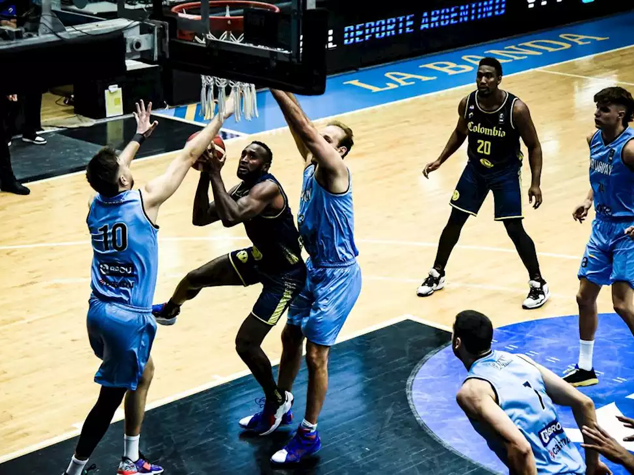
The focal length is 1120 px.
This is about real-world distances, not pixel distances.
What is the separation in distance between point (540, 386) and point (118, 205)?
2.37 m

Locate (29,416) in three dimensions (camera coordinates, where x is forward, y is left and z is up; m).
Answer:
(7.07, 1.82, -1.13)

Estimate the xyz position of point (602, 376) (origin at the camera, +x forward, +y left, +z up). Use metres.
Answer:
(7.50, -1.89, -0.92)

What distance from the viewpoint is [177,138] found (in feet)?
45.0

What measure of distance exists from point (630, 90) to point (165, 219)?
7548 millimetres

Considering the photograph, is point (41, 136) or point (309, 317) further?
point (41, 136)

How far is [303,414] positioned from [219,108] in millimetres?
2027

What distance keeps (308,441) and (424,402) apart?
106 cm

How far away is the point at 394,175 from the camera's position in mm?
12128

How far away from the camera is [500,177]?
8776 millimetres

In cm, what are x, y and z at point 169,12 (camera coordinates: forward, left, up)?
(756, 100, 152)

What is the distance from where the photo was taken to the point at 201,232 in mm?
10451

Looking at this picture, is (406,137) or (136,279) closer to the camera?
(136,279)

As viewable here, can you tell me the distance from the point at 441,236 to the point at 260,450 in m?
3.07

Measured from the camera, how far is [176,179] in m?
5.90

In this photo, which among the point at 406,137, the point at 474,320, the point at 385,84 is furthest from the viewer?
the point at 385,84

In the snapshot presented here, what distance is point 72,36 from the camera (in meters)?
7.20

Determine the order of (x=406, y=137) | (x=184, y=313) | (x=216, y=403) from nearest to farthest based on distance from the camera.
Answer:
(x=216, y=403) < (x=184, y=313) < (x=406, y=137)

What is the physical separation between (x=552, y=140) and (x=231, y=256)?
730 cm

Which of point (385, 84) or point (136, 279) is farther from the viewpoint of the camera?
point (385, 84)

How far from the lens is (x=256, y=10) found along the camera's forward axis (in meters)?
6.88

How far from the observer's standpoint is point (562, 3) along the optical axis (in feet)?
67.0

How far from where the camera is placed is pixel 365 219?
10.8 m
